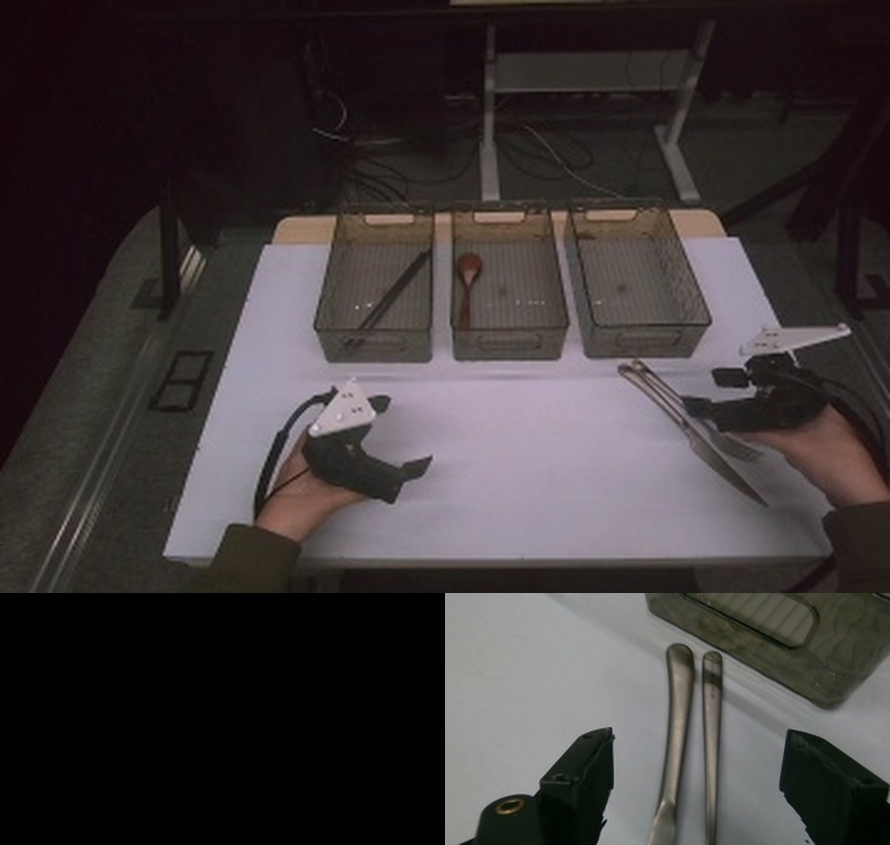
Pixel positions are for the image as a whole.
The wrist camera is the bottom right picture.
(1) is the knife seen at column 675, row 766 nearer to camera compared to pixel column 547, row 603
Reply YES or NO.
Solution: YES
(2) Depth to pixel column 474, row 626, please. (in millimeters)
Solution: 225 millimeters
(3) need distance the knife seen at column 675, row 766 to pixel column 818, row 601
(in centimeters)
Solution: 10.3 centimeters
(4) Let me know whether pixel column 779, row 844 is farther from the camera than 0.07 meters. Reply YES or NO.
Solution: YES
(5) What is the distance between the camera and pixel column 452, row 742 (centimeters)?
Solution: 18.2 centimeters
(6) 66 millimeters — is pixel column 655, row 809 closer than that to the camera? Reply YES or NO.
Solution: NO
